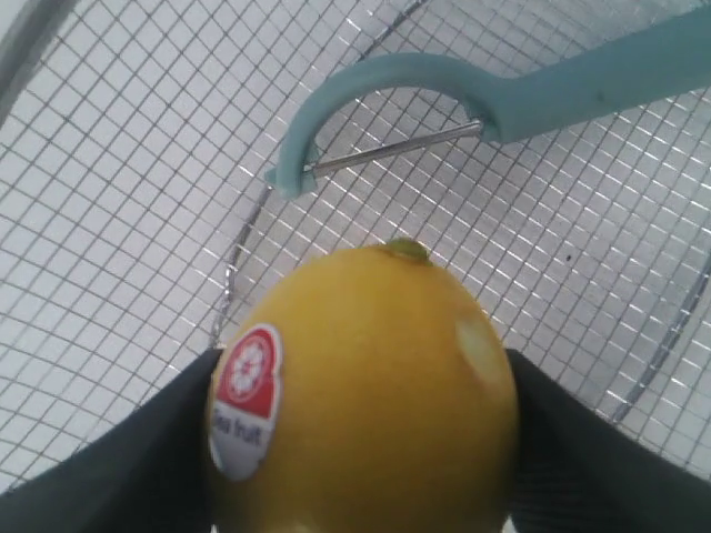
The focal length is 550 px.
How far away does the surface at (x=276, y=137) sit from the point where this was shot? Answer in inches. Just the number.
7.4
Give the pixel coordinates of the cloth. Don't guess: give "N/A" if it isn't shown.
N/A
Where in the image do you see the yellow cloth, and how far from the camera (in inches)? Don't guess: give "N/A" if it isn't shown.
N/A
What's the distance between the yellow lemon seen at (x=367, y=388) and the surface at (x=203, y=207)? Answer in inches. Just the number. Don't guess: give "N/A" if it isn't shown.
4.7
Which one is closer up, the pale teal peeler seen at (x=489, y=94) or the surface at (x=178, y=247)? Don't guess: give "N/A" if it isn't shown.
pale teal peeler seen at (x=489, y=94)
